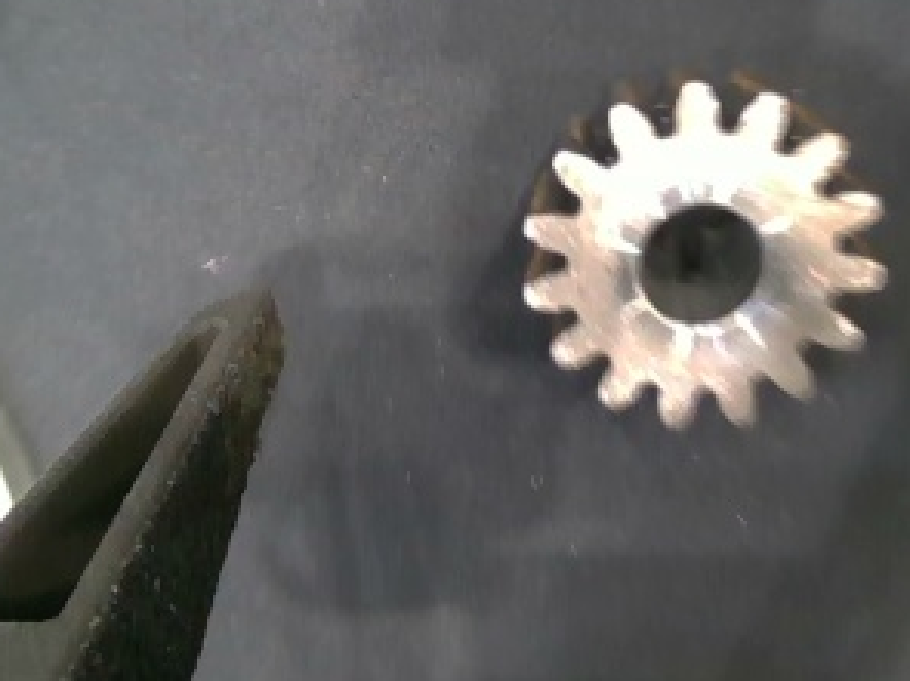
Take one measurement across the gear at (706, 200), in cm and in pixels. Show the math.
Real size ≈ 4.2 cm
Endpoints: (706, 87), (706, 392)
Size in pixels = 392 - 87 = 305 px
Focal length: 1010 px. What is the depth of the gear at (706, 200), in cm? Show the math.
Distance from the camera = focal length · real size / size in pixels = 1010 · 4.2 / 305 = 13.9 cm
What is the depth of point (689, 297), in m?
0.143
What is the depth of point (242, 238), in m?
0.147
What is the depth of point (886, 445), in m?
0.156
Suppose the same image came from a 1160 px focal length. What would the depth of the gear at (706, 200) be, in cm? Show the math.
Distance from the camera = focal length · real size / size in pixels = 1160 · 4.2 / 305 = 16.0 cm
